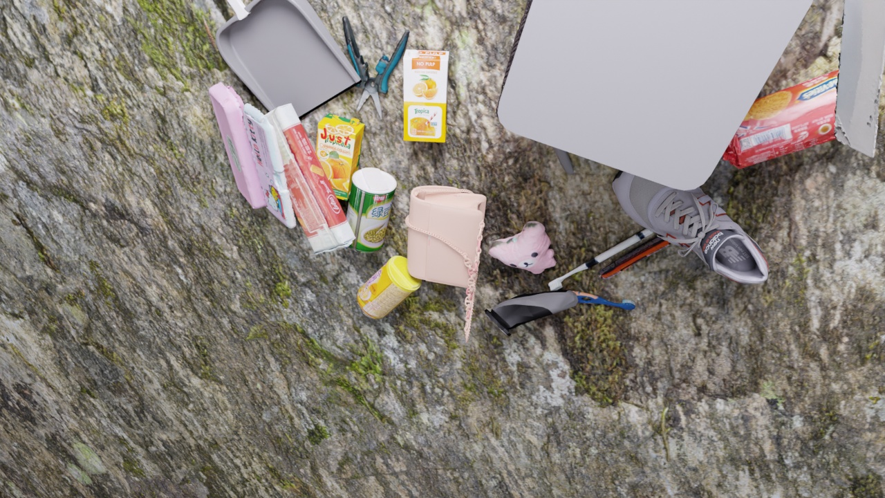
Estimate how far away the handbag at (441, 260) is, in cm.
92.4
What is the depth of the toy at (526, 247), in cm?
97.0
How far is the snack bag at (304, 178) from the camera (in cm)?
95.3
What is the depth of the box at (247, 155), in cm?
94.4
